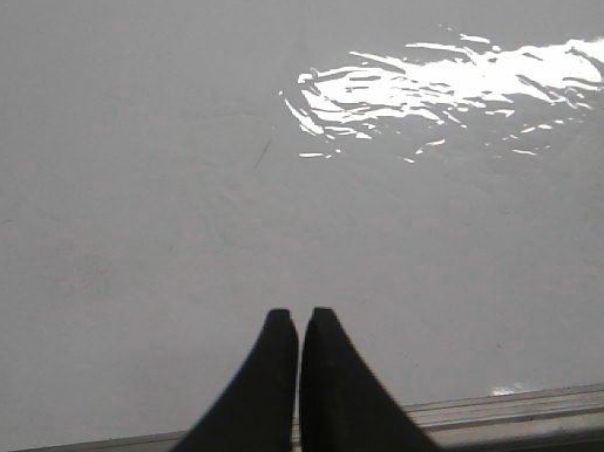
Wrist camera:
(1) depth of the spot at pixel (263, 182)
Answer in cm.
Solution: The z-distance from the camera to the spot at pixel (263, 182) is 28.6cm.
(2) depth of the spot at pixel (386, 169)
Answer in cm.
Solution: The z-distance from the camera to the spot at pixel (386, 169) is 28.8cm.
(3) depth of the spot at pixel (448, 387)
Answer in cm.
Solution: The z-distance from the camera to the spot at pixel (448, 387) is 26.2cm.
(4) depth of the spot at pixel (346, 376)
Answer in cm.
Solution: The z-distance from the camera to the spot at pixel (346, 376) is 8.8cm.
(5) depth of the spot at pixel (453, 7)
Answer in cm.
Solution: The z-distance from the camera to the spot at pixel (453, 7) is 31.4cm.
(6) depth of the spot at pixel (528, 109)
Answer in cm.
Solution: The z-distance from the camera to the spot at pixel (528, 109) is 29.7cm.
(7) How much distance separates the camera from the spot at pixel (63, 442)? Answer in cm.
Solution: From the look of it, the spot at pixel (63, 442) is 25.4cm from the camera.
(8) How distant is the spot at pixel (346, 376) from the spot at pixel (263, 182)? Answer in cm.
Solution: Straight-line distance, the spot at pixel (263, 182) to the spot at pixel (346, 376): 20.5cm.
